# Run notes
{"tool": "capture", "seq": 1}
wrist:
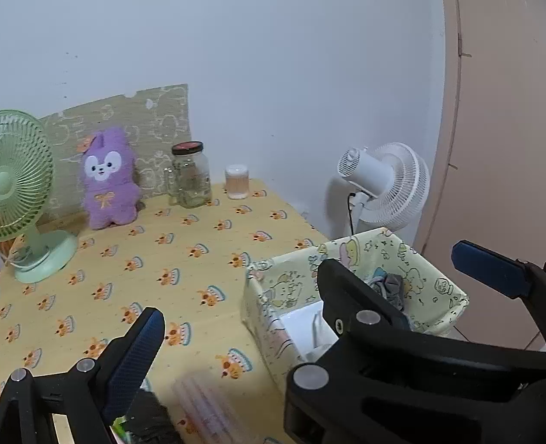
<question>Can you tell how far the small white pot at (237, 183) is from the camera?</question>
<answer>~613 mm</answer>
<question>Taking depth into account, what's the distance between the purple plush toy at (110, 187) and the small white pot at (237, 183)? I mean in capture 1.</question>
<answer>~291 mm</answer>
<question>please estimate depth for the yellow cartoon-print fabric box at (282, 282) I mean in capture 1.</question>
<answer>~285 mm</answer>
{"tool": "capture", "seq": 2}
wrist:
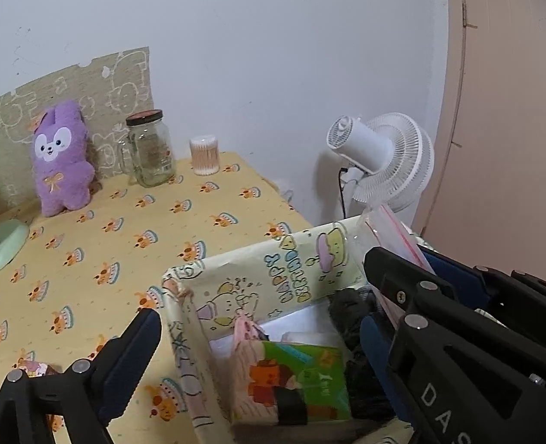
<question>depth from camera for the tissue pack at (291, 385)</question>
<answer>~136 mm</answer>
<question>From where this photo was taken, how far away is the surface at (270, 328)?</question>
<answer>~218 mm</answer>
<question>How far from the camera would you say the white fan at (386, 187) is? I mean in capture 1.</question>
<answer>~728 mm</answer>
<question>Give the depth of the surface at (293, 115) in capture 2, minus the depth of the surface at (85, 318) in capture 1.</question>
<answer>372 mm</answer>
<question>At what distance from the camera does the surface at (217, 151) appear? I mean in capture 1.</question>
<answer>~675 mm</answer>
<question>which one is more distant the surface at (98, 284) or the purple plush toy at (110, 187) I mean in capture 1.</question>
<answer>The purple plush toy at (110, 187)</answer>
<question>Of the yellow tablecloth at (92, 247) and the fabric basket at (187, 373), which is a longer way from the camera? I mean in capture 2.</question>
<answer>The yellow tablecloth</answer>
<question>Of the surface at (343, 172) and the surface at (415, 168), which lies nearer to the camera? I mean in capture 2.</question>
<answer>The surface at (415, 168)</answer>
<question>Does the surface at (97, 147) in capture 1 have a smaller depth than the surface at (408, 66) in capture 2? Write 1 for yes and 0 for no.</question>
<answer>1</answer>
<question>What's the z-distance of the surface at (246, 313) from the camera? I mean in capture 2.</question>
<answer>~203 mm</answer>
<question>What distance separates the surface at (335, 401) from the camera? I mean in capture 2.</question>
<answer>~130 mm</answer>
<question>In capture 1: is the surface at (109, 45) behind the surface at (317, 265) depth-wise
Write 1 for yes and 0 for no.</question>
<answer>1</answer>
